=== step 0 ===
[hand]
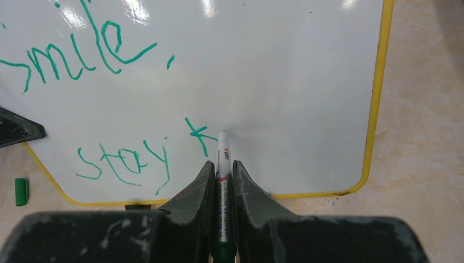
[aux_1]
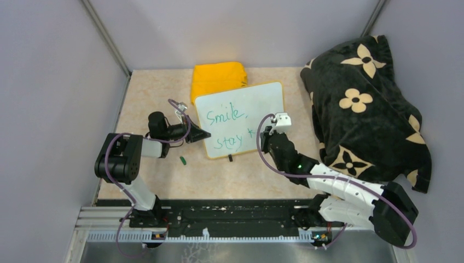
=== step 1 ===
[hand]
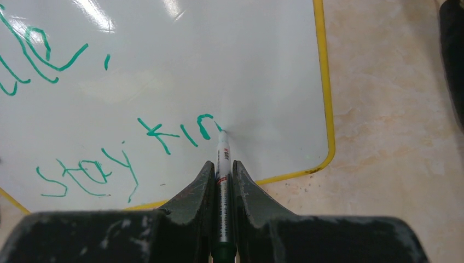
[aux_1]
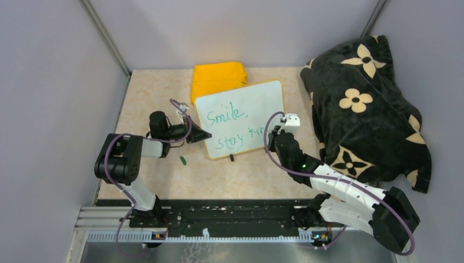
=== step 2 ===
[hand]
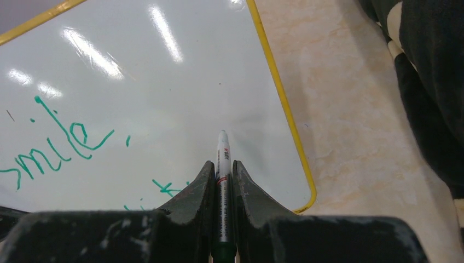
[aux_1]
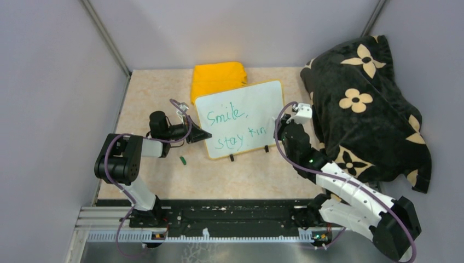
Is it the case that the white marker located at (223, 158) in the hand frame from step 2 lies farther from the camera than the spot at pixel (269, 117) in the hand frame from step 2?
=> No.
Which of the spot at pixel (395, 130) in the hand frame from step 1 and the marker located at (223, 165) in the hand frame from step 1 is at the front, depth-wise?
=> The marker located at (223, 165) in the hand frame from step 1.
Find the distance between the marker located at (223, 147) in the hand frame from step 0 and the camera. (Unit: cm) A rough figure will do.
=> 17 cm.
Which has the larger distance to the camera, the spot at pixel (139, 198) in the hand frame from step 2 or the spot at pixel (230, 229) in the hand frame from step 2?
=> The spot at pixel (139, 198) in the hand frame from step 2.
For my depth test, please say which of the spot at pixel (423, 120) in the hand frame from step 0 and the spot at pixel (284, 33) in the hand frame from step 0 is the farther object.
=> The spot at pixel (423, 120) in the hand frame from step 0.
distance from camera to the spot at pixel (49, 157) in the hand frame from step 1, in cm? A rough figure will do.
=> 23 cm.
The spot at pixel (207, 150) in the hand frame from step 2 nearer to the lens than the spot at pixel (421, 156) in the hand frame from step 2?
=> Yes.
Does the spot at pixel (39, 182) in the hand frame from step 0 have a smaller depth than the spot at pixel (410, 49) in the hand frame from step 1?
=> No.
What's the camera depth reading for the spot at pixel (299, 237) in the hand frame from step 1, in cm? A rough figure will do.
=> 3 cm.
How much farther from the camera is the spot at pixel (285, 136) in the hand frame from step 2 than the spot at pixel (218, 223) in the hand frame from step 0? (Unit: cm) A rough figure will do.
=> 15 cm.
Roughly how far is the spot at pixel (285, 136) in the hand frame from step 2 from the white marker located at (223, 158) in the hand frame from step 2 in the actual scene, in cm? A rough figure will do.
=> 11 cm.
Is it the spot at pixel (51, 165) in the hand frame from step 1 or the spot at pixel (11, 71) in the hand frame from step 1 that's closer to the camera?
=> The spot at pixel (11, 71) in the hand frame from step 1.
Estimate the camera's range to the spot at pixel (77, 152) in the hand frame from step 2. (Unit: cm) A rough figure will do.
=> 24 cm.
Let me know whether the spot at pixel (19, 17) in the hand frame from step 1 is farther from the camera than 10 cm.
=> Yes.
